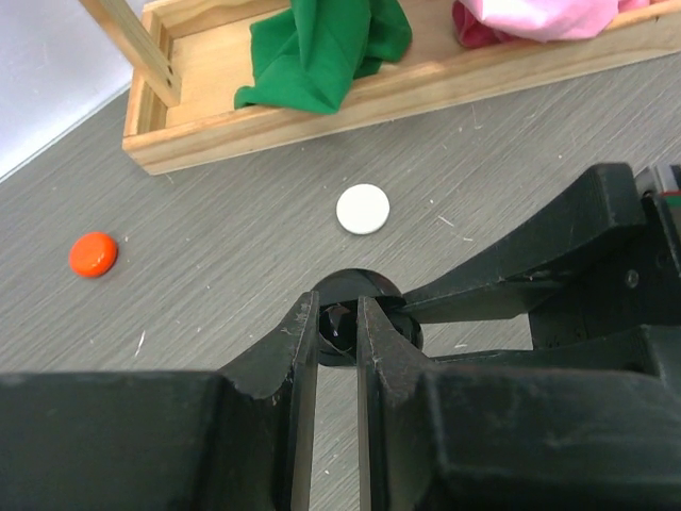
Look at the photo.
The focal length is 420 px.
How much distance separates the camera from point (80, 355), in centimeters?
40.5 cm.
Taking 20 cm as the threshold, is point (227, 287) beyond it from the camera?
Yes.
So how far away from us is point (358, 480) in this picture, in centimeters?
31.2 cm.
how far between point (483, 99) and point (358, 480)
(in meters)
0.374 m.
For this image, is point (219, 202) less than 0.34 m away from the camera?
No.
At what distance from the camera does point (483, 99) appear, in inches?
16.8 in.
